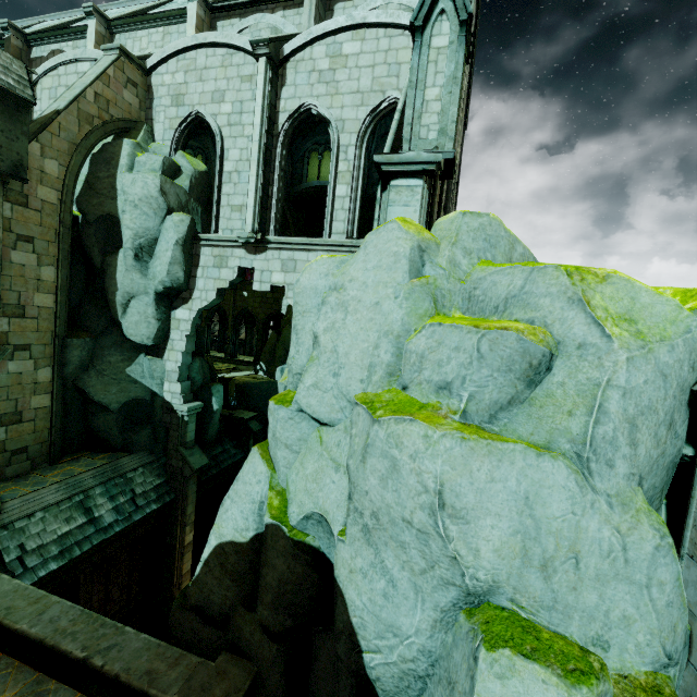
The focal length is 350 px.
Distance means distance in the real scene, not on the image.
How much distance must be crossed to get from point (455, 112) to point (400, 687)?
849 cm

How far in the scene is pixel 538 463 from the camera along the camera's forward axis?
352 cm

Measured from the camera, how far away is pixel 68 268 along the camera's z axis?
11.6 m

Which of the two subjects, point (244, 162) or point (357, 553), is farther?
point (244, 162)

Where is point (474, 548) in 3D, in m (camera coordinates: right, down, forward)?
(1.22, 1.94, 3.38)

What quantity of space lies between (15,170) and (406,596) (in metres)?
14.2

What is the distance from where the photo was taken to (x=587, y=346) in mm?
3818

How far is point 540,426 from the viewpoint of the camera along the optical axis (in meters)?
3.85

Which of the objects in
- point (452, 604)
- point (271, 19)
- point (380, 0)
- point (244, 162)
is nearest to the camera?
point (452, 604)

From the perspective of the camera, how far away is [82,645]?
584 cm

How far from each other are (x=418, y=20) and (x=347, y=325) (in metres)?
5.55

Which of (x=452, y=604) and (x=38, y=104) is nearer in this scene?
(x=452, y=604)

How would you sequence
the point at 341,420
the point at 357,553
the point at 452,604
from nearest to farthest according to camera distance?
the point at 452,604 → the point at 357,553 → the point at 341,420

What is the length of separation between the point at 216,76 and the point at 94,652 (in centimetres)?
1662

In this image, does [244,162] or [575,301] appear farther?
[244,162]

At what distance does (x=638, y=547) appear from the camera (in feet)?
11.3

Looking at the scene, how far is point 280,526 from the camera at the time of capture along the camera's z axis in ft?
19.4

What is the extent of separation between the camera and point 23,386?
35.7 feet

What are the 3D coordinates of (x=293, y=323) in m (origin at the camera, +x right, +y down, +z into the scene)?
(-1.10, -0.49, 7.00)

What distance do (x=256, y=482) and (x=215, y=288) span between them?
8.55 m

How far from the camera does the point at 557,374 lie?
12.9 feet

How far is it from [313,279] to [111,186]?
1063cm

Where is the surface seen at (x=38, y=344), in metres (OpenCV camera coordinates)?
(-9.90, -0.12, 11.13)
